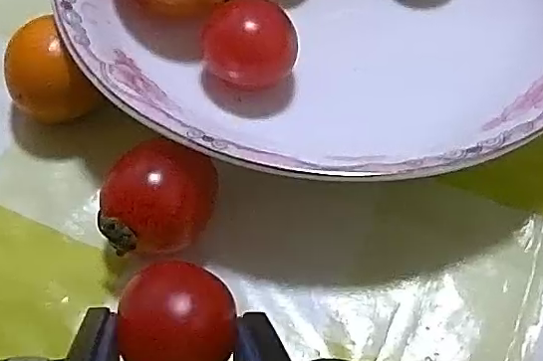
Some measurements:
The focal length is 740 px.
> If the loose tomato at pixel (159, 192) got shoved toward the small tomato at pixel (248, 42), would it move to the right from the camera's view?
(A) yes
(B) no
A
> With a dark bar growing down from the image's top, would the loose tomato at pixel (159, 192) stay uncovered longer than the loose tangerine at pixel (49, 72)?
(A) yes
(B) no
A
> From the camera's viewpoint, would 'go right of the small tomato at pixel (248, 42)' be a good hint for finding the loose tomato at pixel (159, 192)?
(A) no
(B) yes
A
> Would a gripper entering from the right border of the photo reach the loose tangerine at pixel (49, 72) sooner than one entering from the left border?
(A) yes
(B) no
B
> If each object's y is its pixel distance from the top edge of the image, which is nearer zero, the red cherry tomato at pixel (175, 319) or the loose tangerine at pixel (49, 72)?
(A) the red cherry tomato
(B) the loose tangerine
B
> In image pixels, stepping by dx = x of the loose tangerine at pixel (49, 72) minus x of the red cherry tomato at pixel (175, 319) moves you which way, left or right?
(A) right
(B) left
B
